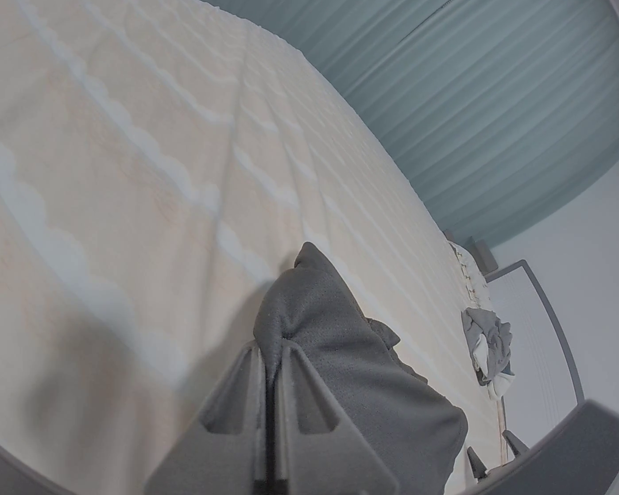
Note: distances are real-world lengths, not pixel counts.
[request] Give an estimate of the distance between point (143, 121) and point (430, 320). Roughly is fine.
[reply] around 0.46 m
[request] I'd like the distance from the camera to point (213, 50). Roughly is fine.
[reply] around 0.22 m
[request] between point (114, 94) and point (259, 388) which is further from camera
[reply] point (114, 94)
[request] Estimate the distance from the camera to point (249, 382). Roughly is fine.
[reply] around 0.07 m
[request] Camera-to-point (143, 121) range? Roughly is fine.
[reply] around 0.11 m
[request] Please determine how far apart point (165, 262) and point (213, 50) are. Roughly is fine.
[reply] around 0.30 m
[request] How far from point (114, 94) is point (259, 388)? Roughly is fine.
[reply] around 0.18 m
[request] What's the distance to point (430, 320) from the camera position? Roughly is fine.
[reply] around 0.38 m
